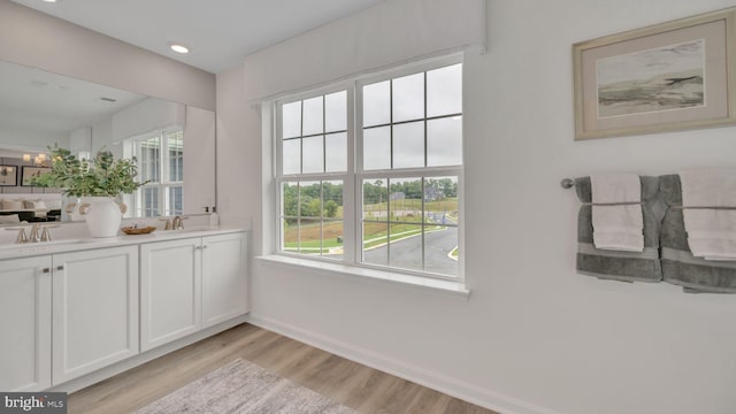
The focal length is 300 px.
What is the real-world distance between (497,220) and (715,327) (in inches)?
37.5

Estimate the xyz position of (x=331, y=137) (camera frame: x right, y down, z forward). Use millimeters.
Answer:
(-304, -583, 2477)

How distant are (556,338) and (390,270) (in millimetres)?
1059

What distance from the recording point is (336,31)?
218 cm

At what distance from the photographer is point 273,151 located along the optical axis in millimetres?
2830

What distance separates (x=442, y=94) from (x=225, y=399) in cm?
235

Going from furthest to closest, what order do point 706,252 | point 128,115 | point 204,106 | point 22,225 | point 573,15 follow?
point 204,106
point 128,115
point 22,225
point 573,15
point 706,252

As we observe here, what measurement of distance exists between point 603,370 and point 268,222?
2596 millimetres

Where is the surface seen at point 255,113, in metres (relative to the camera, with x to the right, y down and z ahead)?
(-1.06, -0.89, 2.80)

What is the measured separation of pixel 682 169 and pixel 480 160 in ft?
2.78

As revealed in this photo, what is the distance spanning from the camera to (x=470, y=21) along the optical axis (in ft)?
5.45

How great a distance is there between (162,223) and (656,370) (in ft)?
11.7

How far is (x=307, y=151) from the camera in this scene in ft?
8.67

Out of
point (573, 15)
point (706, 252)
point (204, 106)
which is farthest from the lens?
point (204, 106)

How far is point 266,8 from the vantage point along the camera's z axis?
80.4 inches

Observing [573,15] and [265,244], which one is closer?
[573,15]

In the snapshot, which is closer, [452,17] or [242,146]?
[452,17]

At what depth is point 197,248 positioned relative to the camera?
2.46 m

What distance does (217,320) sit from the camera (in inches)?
103

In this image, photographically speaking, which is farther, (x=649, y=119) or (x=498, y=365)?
(x=498, y=365)

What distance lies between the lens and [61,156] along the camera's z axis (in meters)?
2.12

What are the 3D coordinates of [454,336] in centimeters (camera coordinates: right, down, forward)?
(53, 80, 182)

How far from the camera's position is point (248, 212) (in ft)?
9.45
